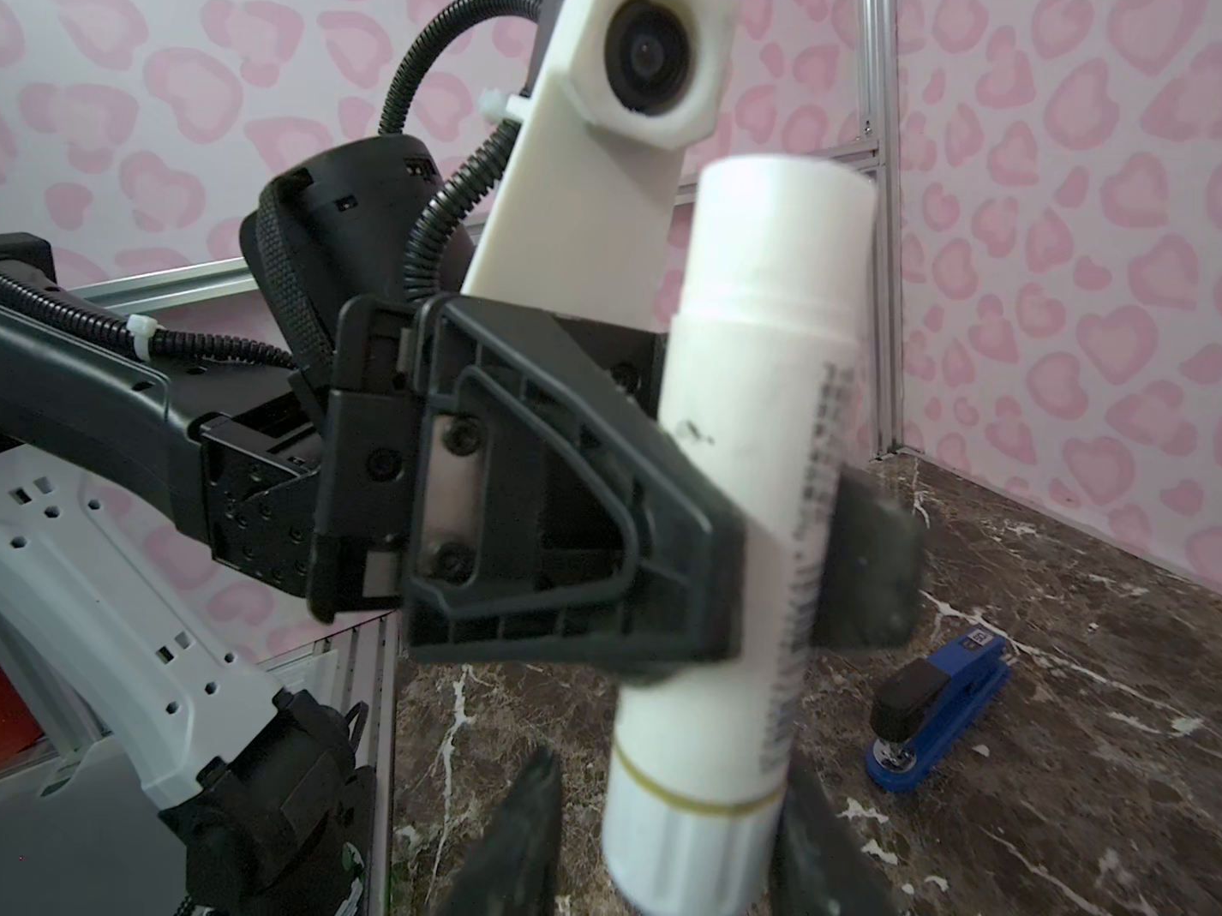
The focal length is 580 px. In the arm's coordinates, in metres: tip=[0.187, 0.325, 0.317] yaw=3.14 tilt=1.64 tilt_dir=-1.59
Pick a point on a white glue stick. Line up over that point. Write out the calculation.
White glue stick: at (759, 468)
Going straight down, the gripper lands at: (651, 733)
Offset right in the image: about 0.021 m
Offset up in the image: about -0.007 m, after correcting for the viewing angle (in raw pixels, the point is above the landing spot)
Image right, in the arm's axes = (cos(yaw), sin(yaw)) = (cos(3.14), sin(3.14)) = (-1.000, 0.002)
Image up, in the arm's axes = (-sin(yaw), cos(yaw)) = (-0.002, -1.000)
Move = offset right * image right + offset up * image up = 0.021 * (-1.000, 0.002) + (-0.007) * (-0.002, -1.000) = (-0.021, 0.007) m
Target = tip + move = (0.187, 0.325) + (-0.021, 0.007) = (0.166, 0.332) m
Distance to move = sqrt((-0.021)^2 + 0.007^2) = 0.022 m
Already lined up (within 0.02 m)? 0.022 >= 0.02, so no
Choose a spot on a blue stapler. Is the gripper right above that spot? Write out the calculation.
Blue stapler: at (939, 703)
Going straight down, the gripper lands at: (651, 733)
Offset right in the image: about 0.158 m
Offset up in the image: about 0.235 m
Image right, in the arm's axes = (cos(yaw), sin(yaw)) = (cos(3.14), sin(3.14)) = (-1.000, 0.002)
Image up, in the arm's axes = (-sin(yaw), cos(yaw)) = (-0.002, -1.000)
Move = offset right * image right + offset up * image up = 0.158 * (-1.000, 0.002) + 0.235 * (-0.002, -1.000) = (-0.158, -0.235) m
Target = tip + move = (0.187, 0.325) + (-0.158, -0.235) = (0.029, 0.090) m
Distance to move = sqrt((-0.158)^2 + (-0.235)^2) = 0.283 m
Lined up (within 0.02 m)? 0.283 >= 0.02, so no
